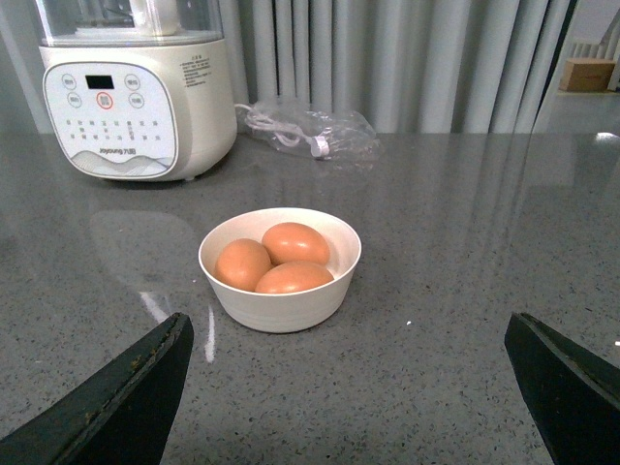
Input: Say the depth of the round white bowl located at (282, 295). Report lengths in millimetres. Roughly is fine.
Output: The round white bowl located at (282, 295) is at a depth of 237 mm.
Input: Say the depth of the spot at (367, 273). Report lengths in millimetres. Roughly is fine.
Output: The range from the camera to the spot at (367, 273) is 334 mm.
Input: Work out how far the spot at (514, 325) is from the camera's viewpoint. Report lengths in millimetres. Roughly is fine.
Output: The spot at (514, 325) sits 97 mm from the camera.
Input: Let me know the depth of the spot at (404, 32). Report lengths in millimetres. Roughly is fine.
Output: The spot at (404, 32) sits 625 mm from the camera.
Input: How far back from the lens is the spot at (290, 181) in millimetres? Roughly is fine.
Output: Looking through the camera, the spot at (290, 181) is about 515 mm away.
Input: How far from the camera would you say the spot at (317, 141) is in millimetres? Roughly is fine.
Output: Relative to the camera, the spot at (317, 141) sits at a depth of 576 mm.
